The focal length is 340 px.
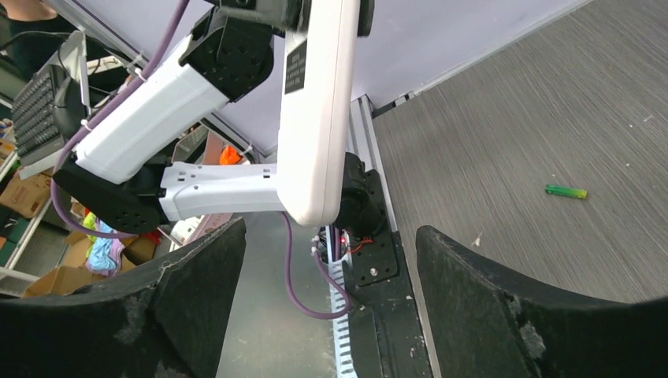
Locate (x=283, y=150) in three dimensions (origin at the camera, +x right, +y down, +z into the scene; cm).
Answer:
(-2.2, -1.7, 14.4)

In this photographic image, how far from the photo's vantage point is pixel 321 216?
0.415 feet

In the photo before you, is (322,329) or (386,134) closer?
(322,329)

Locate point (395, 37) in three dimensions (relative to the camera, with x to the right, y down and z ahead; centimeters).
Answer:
(11.1, -28.7, 63.6)

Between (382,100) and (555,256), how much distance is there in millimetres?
477

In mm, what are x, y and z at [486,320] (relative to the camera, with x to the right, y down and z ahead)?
(35, 30, 78)

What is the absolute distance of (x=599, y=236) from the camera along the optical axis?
14.60 inches

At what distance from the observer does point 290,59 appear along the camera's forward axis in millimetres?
139

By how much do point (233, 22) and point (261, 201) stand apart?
0.747 ft

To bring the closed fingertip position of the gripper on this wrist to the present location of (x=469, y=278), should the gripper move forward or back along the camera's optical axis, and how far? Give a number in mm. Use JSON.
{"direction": "back", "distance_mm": 62}

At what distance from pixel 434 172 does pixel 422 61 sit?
27.0cm

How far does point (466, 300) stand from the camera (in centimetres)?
9.0

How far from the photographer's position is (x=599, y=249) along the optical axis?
36.4 centimetres

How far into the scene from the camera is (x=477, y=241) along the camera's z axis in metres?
0.442

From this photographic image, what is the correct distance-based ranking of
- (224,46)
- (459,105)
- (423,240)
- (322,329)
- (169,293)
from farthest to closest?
(459,105) > (322,329) > (224,46) > (423,240) > (169,293)

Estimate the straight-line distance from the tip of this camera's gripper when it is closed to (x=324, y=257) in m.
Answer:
0.431

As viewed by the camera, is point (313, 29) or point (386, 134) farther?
point (386, 134)

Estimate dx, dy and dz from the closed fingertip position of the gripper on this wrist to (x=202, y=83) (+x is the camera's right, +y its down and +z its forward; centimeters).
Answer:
(-11.3, -11.0, 14.5)

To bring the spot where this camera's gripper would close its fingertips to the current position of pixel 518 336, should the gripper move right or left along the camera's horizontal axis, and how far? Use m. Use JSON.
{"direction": "right", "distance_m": 0.038}

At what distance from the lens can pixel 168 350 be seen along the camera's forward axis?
0.263 ft

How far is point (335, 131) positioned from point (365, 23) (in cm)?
4.1

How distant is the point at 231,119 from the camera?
746 mm

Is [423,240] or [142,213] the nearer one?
[423,240]

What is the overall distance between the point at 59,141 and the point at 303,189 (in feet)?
2.232

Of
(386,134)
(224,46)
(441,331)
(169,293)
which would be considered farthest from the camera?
(386,134)

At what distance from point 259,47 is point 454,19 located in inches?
18.94

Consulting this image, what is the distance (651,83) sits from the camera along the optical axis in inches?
16.57
